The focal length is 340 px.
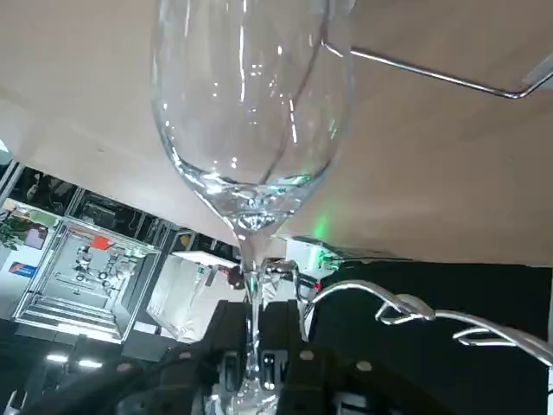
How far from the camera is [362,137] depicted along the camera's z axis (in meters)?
0.475

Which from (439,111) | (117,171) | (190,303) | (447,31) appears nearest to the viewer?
(447,31)

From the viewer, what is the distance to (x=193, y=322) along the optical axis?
12.918ft

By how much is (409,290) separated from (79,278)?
5.247 m

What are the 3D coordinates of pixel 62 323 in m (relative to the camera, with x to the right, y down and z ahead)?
(-3.106, 1.618, 4.750)

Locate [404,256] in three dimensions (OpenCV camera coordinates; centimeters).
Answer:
(37.4, 13.5, 99.3)

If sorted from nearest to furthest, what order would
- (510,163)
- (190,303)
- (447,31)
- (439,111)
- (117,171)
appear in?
(447,31) < (439,111) < (510,163) < (117,171) < (190,303)

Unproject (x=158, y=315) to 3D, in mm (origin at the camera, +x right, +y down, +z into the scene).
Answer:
(-1708, 1474, 4712)

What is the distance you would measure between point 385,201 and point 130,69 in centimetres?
49.5

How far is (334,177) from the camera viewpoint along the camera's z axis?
0.626 meters

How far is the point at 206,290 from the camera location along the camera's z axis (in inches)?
151.37

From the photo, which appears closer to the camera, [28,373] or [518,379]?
[518,379]

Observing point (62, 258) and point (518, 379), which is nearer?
point (518, 379)

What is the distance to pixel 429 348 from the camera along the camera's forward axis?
109.9cm

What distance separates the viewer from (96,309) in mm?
5117

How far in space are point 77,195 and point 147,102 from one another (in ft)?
14.362

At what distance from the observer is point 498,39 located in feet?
0.921

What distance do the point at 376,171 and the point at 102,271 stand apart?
548.2cm

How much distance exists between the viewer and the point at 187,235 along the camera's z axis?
465.9 centimetres

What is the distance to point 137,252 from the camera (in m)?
4.884

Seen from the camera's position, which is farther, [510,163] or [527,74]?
[510,163]

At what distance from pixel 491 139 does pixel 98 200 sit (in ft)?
16.954

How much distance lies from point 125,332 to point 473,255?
16.871ft
